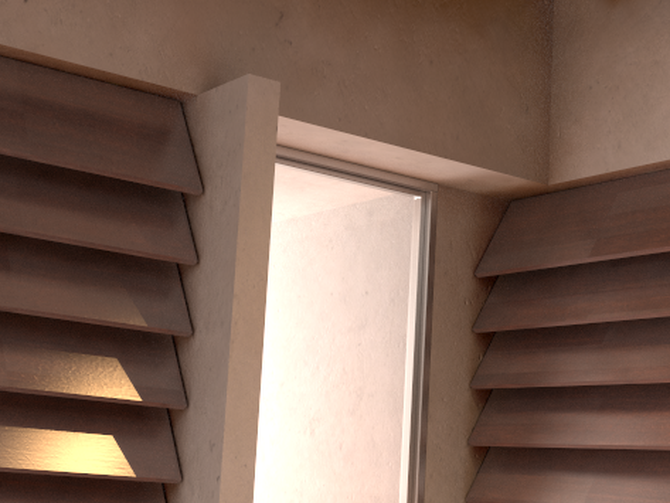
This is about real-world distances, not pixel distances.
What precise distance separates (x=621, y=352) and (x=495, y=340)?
0.57 meters

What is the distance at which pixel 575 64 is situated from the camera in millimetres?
4230

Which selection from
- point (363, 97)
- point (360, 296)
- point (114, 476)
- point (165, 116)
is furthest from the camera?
point (360, 296)

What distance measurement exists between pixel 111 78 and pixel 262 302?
734 millimetres

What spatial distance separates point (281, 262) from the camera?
3.89 metres

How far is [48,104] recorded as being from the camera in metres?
3.17

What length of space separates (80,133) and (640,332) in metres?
1.78

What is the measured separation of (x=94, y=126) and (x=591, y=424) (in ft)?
5.76

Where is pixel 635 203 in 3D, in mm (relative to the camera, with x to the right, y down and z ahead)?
(913, -146, 3968)

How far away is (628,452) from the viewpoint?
3831 mm

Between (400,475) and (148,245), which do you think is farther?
(400,475)

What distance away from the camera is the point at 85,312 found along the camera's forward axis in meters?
3.07

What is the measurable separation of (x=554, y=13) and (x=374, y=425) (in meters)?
1.52

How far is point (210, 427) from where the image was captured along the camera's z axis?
3120 millimetres

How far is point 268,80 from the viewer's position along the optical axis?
3272 millimetres

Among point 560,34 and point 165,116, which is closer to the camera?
point 165,116

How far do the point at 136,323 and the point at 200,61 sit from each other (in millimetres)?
780

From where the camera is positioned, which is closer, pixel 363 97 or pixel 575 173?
pixel 363 97

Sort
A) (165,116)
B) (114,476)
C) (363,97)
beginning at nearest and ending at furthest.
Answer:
(114,476) < (165,116) < (363,97)

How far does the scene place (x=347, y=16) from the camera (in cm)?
379

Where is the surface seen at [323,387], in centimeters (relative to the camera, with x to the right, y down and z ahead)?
(-4, 43, 394)

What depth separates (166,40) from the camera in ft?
11.1

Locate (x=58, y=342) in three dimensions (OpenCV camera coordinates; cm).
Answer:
(-69, 23, 308)
